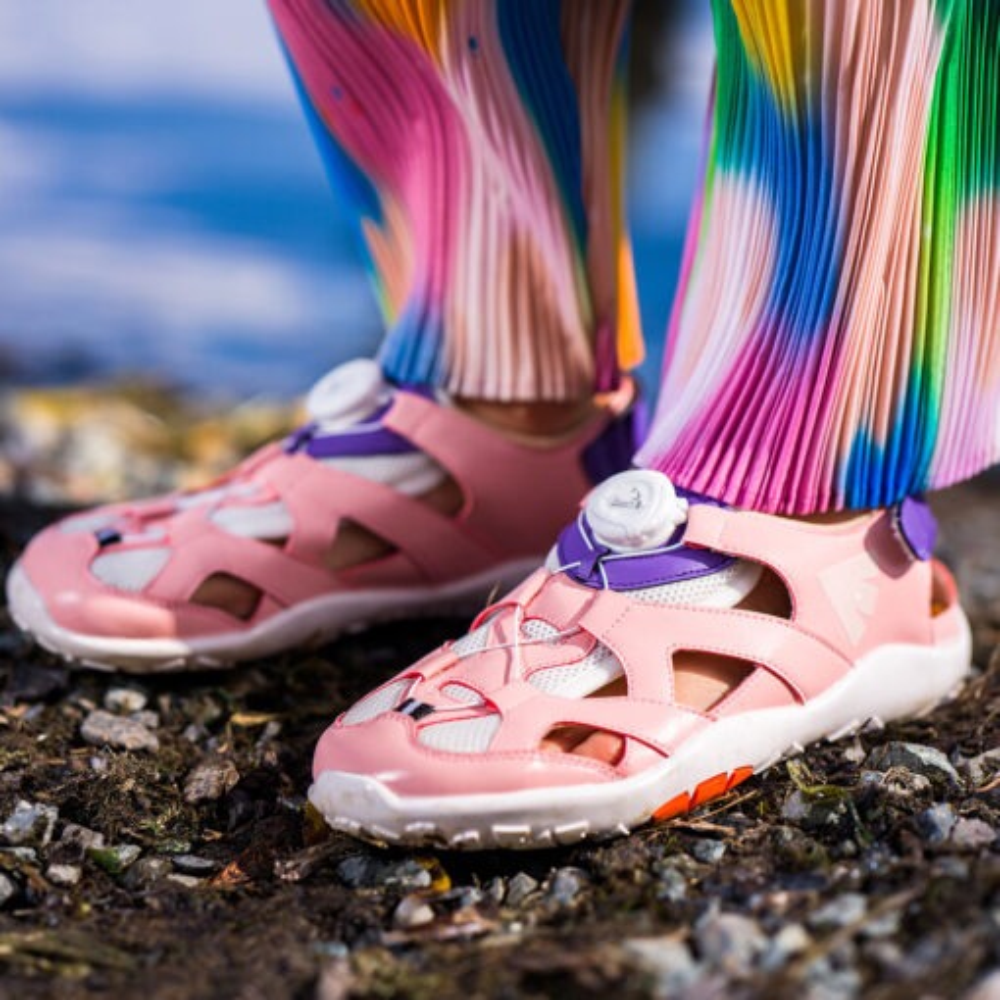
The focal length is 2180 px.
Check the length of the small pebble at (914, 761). 0.033 m
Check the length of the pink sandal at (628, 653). 0.242 m
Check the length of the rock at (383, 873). 0.033 m
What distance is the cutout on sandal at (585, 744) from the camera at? 0.761 m
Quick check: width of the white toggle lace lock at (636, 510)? 0.037 m
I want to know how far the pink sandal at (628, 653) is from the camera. 0.774 m
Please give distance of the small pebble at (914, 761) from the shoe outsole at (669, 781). 0.100 m
